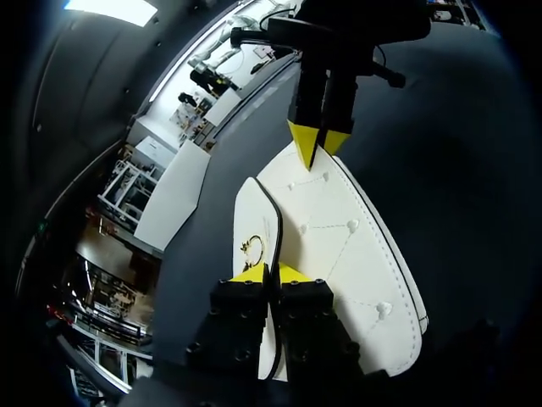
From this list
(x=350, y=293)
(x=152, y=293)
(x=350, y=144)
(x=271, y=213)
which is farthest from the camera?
(x=152, y=293)

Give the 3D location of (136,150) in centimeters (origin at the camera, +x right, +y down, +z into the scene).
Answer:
(-352.3, -135.3, 361.0)

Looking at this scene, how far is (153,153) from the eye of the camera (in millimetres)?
3980

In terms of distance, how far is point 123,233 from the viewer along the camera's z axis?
2.239 m

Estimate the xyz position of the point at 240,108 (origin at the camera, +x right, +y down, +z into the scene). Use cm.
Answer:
(-20.8, -63.3, 109.5)

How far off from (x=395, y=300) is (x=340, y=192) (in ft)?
0.238

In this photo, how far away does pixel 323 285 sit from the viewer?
8.0 cm

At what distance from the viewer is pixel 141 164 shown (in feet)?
12.243

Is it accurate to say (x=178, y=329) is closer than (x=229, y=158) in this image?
Yes

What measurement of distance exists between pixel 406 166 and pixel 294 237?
12.5 centimetres

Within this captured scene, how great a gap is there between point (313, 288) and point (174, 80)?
19.706 ft

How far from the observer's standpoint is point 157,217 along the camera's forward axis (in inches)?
20.27

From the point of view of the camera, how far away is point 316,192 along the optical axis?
127 millimetres

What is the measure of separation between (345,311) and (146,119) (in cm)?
631.9

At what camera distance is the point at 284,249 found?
0.130 metres

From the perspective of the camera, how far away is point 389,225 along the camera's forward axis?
12.2 centimetres

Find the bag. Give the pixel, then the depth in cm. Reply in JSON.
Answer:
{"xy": [347, 246], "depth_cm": 9.0}

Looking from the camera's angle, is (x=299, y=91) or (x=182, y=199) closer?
(x=299, y=91)

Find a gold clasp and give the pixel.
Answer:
[252,248]
